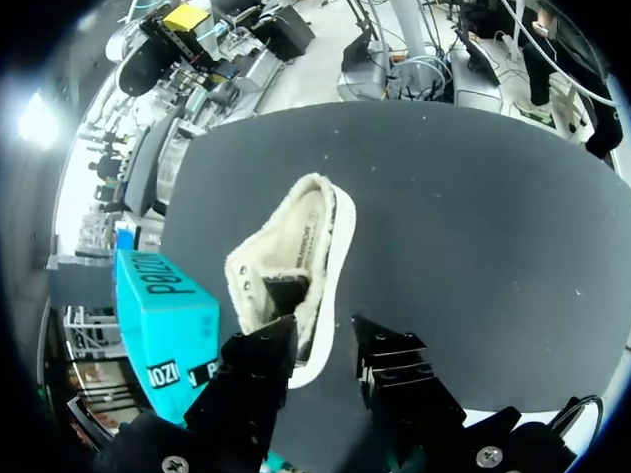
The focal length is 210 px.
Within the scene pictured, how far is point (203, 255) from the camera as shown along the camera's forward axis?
0.396 metres

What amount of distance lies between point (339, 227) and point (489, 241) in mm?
163

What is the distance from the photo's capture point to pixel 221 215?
379mm

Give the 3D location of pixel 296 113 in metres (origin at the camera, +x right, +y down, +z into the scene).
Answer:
(-0.035, -0.215, 0.325)

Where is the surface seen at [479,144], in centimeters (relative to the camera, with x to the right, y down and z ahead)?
(19.2, -11.1, 17.6)

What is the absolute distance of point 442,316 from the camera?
18.0 cm

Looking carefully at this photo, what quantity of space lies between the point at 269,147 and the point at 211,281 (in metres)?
0.273

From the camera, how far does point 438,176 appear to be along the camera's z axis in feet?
0.660

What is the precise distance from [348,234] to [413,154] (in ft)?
0.409

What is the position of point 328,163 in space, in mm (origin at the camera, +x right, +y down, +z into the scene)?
(17, -99, 275)

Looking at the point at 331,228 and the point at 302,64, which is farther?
the point at 302,64

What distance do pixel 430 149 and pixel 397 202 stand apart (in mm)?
80

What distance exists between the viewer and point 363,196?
243 mm

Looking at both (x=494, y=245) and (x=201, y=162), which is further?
(x=201, y=162)

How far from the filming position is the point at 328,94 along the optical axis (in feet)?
4.052

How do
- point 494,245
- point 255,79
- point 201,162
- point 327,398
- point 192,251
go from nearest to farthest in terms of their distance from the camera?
point 494,245, point 327,398, point 192,251, point 201,162, point 255,79

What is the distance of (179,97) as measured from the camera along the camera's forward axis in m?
2.235

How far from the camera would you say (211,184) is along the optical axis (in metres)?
0.420

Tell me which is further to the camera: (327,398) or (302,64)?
(302,64)

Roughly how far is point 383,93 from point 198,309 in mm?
1072

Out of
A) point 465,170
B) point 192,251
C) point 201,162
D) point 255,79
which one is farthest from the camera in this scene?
point 255,79

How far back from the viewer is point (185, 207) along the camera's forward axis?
47.7cm

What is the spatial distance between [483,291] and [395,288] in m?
0.100
